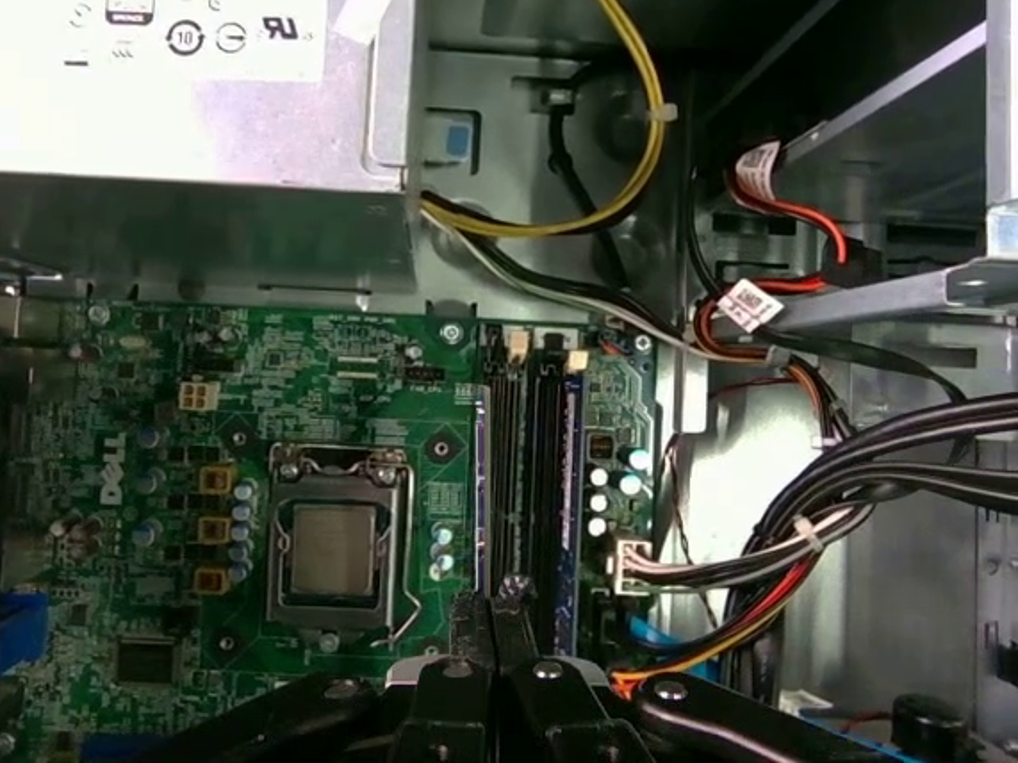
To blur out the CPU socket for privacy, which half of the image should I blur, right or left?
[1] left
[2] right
1
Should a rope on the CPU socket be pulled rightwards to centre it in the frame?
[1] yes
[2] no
1
